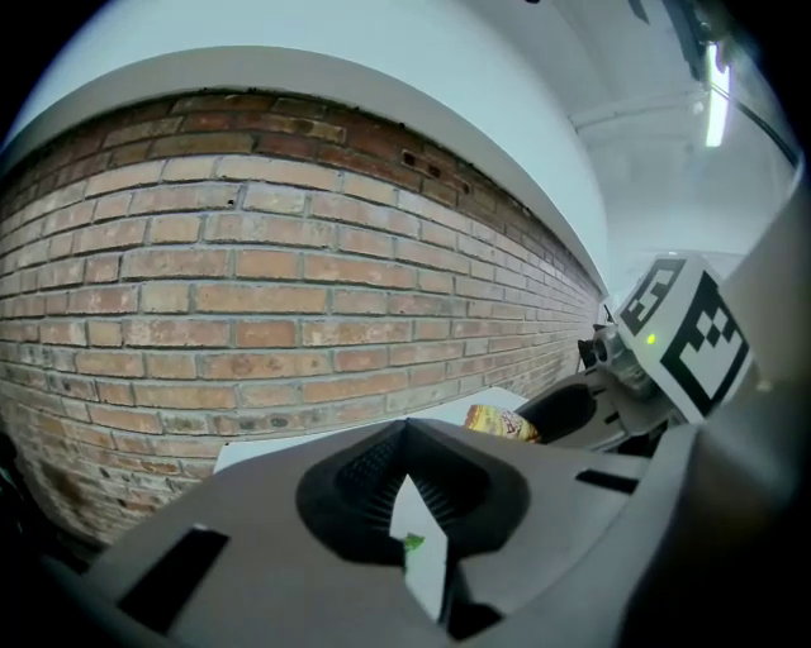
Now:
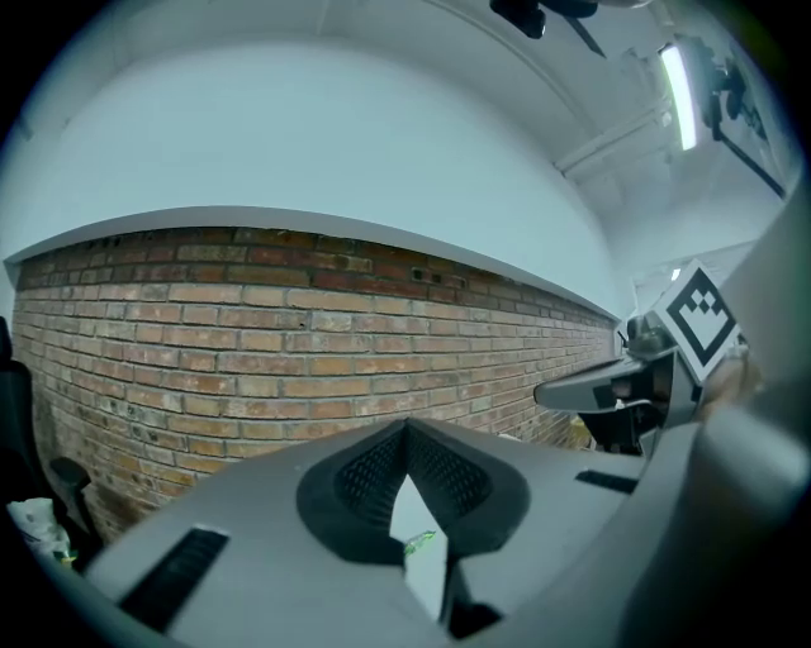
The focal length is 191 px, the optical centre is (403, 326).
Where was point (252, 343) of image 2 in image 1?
[163, 233]
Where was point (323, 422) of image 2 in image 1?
[253, 353]
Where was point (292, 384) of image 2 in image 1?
[207, 291]
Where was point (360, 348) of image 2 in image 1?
[315, 241]
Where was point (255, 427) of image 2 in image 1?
[162, 360]
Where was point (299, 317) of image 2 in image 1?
[229, 191]
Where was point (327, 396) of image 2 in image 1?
[259, 312]
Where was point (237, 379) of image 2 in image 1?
[141, 287]
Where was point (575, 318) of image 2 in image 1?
[573, 276]
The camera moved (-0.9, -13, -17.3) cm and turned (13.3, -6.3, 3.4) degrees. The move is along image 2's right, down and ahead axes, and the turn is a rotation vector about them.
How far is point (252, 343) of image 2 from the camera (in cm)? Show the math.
Same point in image 1: (163, 233)
Lens distortion: too large to triangulate
Estimated depth: about 41.1 cm
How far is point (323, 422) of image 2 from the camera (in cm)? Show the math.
Same point in image 1: (253, 353)
Lens distortion: too large to triangulate
Estimated depth: about 46.2 cm
